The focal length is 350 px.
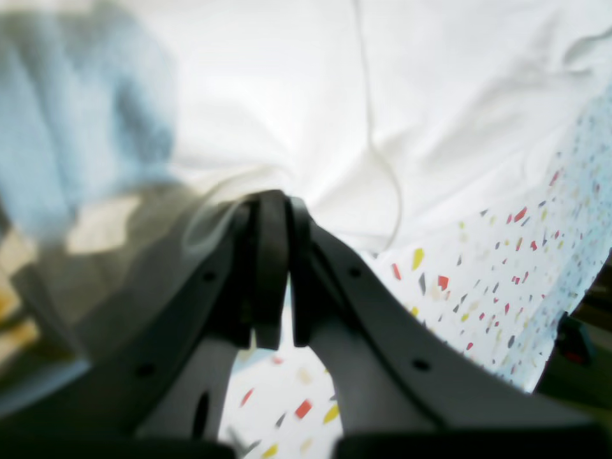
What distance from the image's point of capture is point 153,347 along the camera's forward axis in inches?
2.38

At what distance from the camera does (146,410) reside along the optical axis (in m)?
0.049

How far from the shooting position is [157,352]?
0.196 feet

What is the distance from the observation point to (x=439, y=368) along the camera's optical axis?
60mm

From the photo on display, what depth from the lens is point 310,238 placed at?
94mm

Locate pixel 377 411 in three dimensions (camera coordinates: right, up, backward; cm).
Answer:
(1.3, -3.3, -6.5)

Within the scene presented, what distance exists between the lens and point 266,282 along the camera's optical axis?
0.086m

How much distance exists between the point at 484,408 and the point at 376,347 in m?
0.018

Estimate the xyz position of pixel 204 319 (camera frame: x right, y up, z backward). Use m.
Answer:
(-0.020, -0.018, -0.068)

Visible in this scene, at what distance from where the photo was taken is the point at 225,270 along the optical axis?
0.270 feet

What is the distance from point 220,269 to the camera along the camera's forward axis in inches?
3.26

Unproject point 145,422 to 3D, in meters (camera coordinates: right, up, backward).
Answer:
(-0.023, -0.027, -0.047)

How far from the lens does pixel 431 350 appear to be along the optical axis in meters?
0.063
